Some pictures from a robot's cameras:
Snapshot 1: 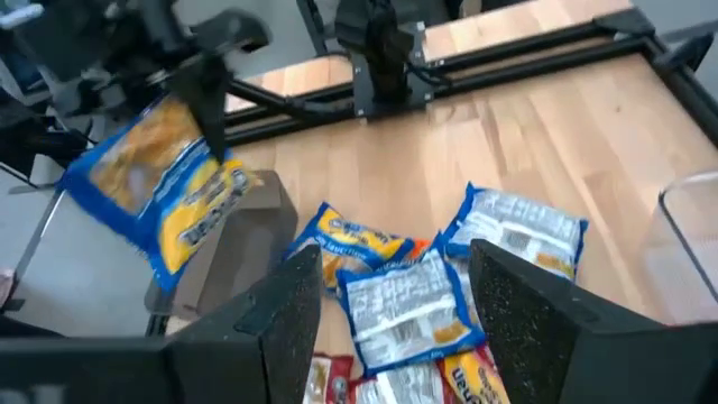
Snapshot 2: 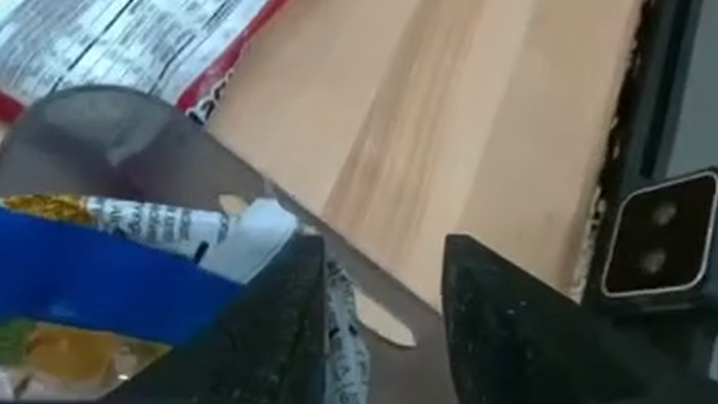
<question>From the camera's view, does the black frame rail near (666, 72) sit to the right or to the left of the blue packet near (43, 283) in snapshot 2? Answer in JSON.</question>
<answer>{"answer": "right"}</answer>
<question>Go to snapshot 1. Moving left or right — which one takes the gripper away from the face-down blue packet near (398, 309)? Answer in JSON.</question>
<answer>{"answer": "left"}</answer>
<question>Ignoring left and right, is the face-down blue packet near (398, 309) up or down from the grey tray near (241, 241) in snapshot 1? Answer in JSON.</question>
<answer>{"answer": "down"}</answer>
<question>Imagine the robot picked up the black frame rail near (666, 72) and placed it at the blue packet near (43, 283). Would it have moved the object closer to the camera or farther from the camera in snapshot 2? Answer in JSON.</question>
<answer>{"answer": "closer"}</answer>
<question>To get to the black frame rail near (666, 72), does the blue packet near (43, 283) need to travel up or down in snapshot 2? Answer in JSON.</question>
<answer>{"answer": "up"}</answer>
